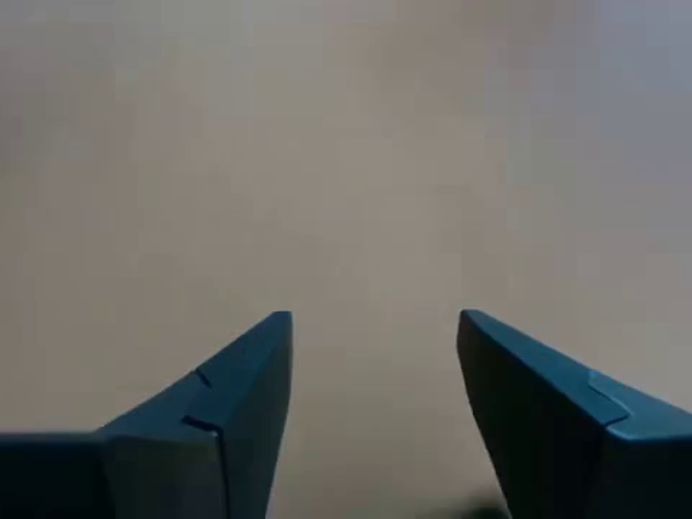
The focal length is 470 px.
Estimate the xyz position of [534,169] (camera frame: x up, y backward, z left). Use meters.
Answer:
(0.055, -0.285, -0.114)

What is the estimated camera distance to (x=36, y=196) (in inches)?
10.08

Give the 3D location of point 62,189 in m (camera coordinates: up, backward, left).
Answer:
(0.039, -0.259, 0.157)

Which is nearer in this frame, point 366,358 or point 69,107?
point 366,358

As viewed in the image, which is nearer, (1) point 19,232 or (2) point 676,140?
(1) point 19,232

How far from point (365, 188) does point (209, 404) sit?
21.9 cm

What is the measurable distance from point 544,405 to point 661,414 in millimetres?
15

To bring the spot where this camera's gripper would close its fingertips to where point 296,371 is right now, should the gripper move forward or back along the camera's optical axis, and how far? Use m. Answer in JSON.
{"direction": "forward", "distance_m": 0.124}

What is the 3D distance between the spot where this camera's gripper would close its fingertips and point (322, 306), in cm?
13.8

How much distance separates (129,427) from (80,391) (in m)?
0.197

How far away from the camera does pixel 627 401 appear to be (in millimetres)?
67

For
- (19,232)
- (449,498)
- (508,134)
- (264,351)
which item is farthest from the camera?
(508,134)

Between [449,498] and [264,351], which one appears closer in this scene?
[264,351]

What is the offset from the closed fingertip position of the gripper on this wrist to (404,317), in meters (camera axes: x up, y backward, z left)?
(-0.012, -0.138, -0.020)

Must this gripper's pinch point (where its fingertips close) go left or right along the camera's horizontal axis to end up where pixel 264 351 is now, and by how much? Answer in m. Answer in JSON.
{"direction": "left", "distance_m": 0.025}

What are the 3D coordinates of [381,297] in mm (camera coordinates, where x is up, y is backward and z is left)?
(-20, -250, -19)

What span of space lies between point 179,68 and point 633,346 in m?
0.311

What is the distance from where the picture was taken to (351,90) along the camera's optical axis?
0.296 meters

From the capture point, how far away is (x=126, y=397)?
0.223 m

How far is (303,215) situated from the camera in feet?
0.863

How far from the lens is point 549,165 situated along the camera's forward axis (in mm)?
287

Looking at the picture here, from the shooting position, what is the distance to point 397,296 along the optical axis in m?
0.250

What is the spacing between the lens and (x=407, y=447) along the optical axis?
0.225m

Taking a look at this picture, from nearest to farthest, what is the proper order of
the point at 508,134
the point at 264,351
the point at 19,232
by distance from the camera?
the point at 264,351 → the point at 19,232 → the point at 508,134

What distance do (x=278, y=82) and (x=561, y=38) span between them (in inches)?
7.85

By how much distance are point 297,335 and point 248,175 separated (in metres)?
0.097

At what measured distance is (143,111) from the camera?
0.280 metres
